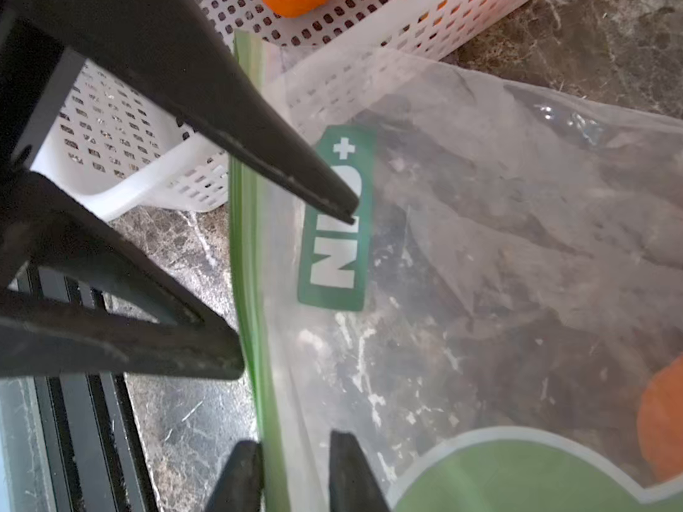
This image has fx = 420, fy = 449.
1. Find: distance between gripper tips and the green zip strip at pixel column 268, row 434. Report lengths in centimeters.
Something like 1.1 cm.
